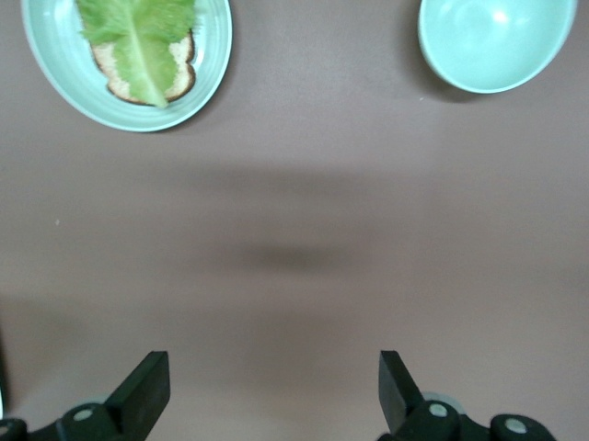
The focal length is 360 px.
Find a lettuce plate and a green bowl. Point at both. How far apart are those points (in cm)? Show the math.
Lettuce plate: at (126, 62), depth: about 34.3 cm
Green bowl: at (496, 42), depth: about 35.4 cm
Offset across the image: about 36.6 cm
Depth offset = 35.4 - 34.3 = 1.1 cm
Total distance = sqrt(offset across the image^2 + depth offset^2) = sqrt(36.6^2 + 1.1^2) = 36.6 cm
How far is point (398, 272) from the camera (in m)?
0.441
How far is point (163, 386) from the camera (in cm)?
14.4
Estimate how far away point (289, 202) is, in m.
0.417
